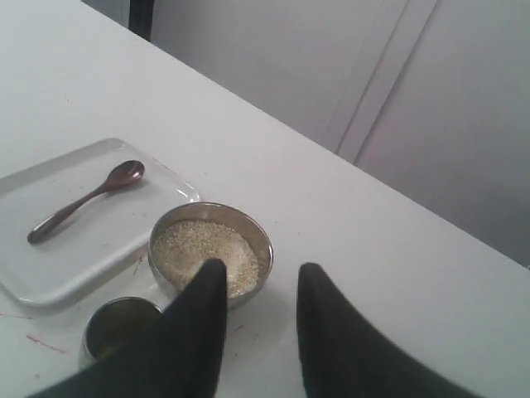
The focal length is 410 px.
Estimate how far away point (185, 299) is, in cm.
9.1
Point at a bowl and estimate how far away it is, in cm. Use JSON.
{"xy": [218, 213], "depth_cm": 50.4}
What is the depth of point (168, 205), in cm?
57.1
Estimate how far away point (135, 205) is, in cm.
55.6
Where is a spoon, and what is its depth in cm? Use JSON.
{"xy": [127, 173], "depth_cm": 58.3}
